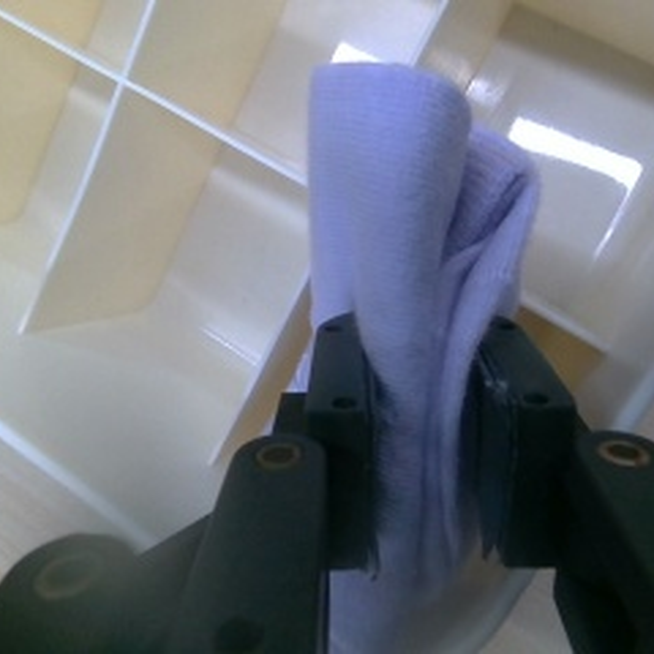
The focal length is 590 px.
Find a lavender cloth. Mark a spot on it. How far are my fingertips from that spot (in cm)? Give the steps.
Where the fingertips would meet: pixel (408, 361), depth ~ 11.2 cm
Lavender cloth: pixel (423, 186), depth ~ 8.5 cm
Ahead = object depth - fingertip depth = 8.5 - 11.2 = -2.7 cm
Right of the fingertips ~ 0.0 cm
Down from the fingertips ~ -2.7 cm
Total distance = sqrt(ahead**2 + right**2 + down**2) = sqrt((-2.7)**2 + 0.0**2 + (-2.7)**2) = 3.8 cm
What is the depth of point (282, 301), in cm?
17.3
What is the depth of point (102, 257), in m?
0.151
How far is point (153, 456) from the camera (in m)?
0.124
